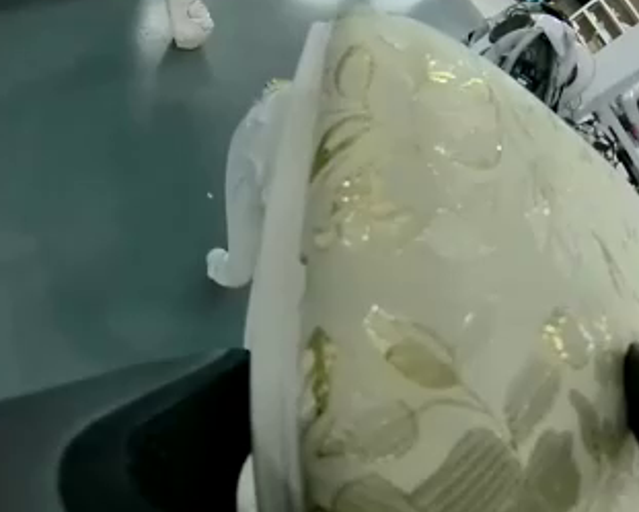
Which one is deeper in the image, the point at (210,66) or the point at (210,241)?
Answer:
the point at (210,66)
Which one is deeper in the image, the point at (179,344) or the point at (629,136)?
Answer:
the point at (629,136)
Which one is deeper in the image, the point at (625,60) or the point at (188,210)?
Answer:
the point at (625,60)
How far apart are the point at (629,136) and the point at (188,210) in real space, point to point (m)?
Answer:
2.147 m
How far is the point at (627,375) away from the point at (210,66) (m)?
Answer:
0.680 m
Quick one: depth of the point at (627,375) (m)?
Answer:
0.066 m
